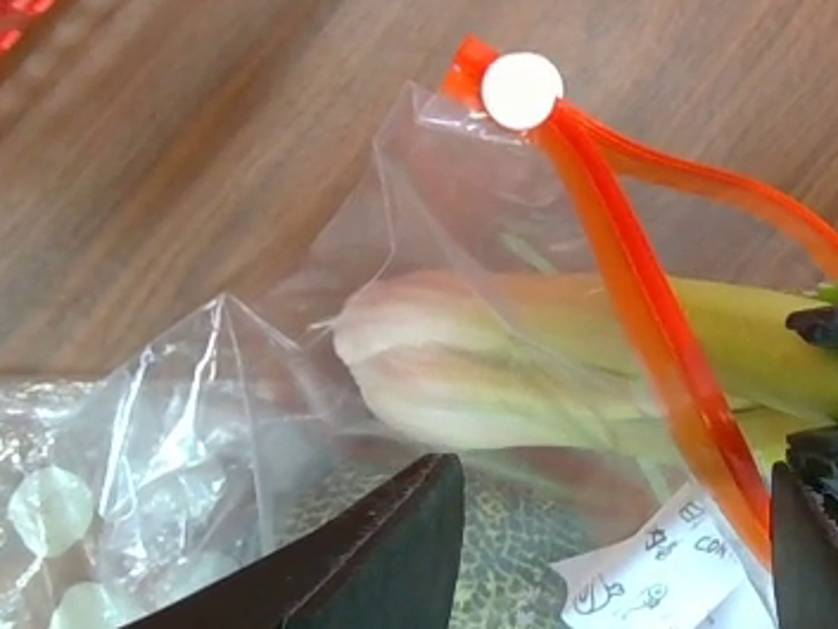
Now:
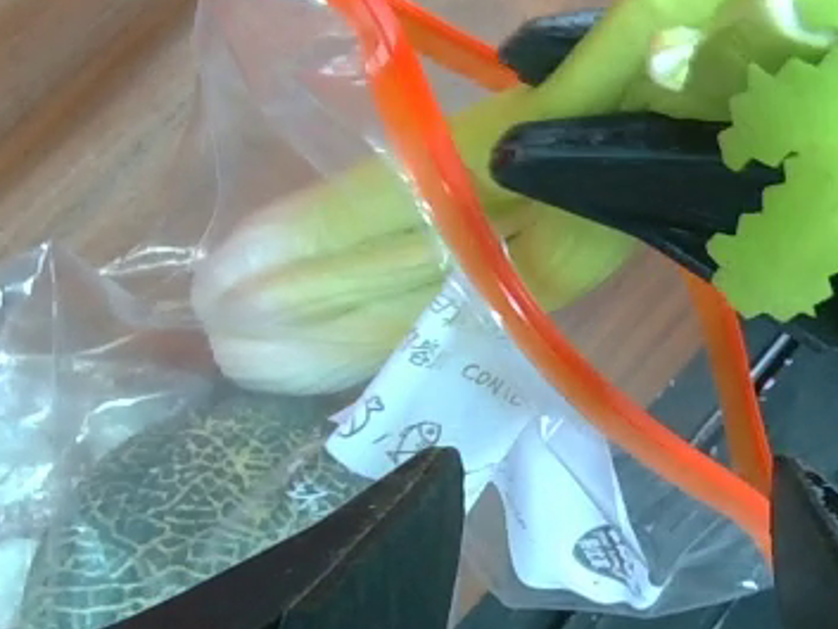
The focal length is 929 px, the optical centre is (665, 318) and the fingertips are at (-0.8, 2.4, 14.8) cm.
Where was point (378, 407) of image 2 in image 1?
[620, 592]
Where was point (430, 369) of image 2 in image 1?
[670, 559]
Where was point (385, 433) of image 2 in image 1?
[628, 599]
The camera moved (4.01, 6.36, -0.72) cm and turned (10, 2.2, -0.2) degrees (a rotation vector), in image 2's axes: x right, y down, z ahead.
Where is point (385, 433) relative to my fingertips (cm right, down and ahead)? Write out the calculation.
Match in image 1: (628, 599)
Lens distortion: small
Corrected for the turn = (628, 599) rotated by (-10, -2.2, 0.2) degrees = (587, 789)
Disparity in y = 789 - 433 = 356 px
Pixels from centre = 789 - 318 = 471 px
Depth = (focal length · move down - pixels from centre · move ahead) / disparity = (929 · 6.36 - 471 · (-0.72)) / 356 = (5908.44 - (-339.12)) / 356 = 6247.56 / 356 = 17.5 cm
Right of the camera = (x - centre x) · depth / focal length = (385 - 665) · 17.5 / 929 = -5.3 cm
Down from the camera = (y - centre y) · depth / focal length = (433 - 318) · 17.5 / 929 = 2.2 cm
Offset = (right, down, depth) - fingertips = (-5.3, 2.2, 17.5) - (-0.8, 2.4, 14.8) = (-4.5, -0.2, 2.7) cm
Between the fingers? no
